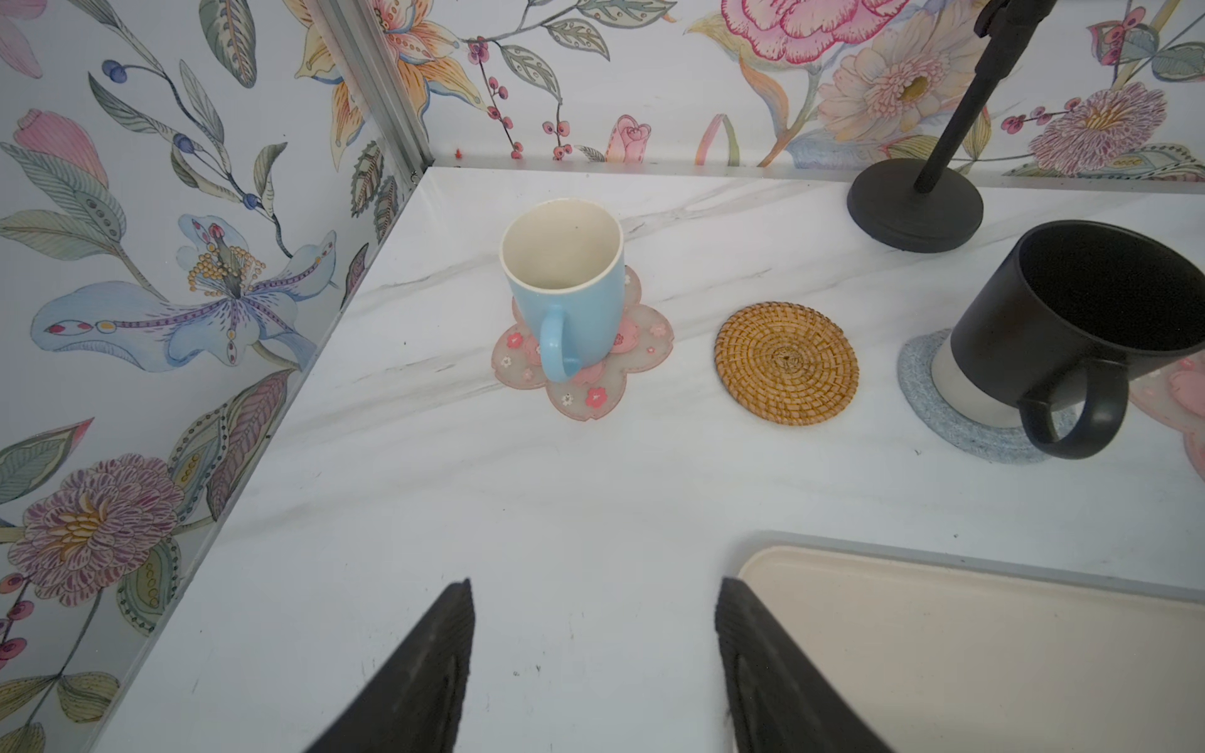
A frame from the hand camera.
Prompt: From this vantage point, how far off is the light blue cup near [562, 244]?
Response: 12.5 in

Prompt: Can you estimate how wide the rattan coaster near [784, 354] actually is?
Response: 4.2 in

Prompt: How far is the pink flower coaster near [587, 396] from where the picture was taken?
Response: 13.3 in

